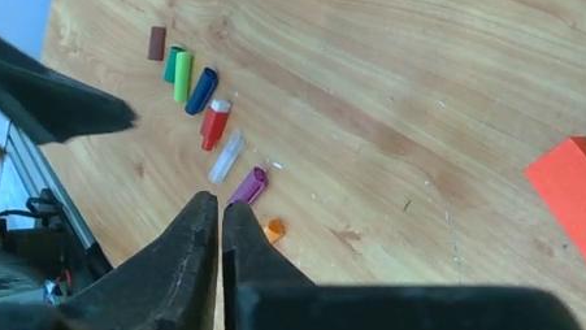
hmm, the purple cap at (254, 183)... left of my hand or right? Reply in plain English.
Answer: To line up with the purple cap at (254, 183), the gripper must shift right.
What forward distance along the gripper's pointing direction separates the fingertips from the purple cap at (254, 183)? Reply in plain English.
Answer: The purple cap at (254, 183) lies ahead of the gripper tips, along the gripper axis, by 6 inches.
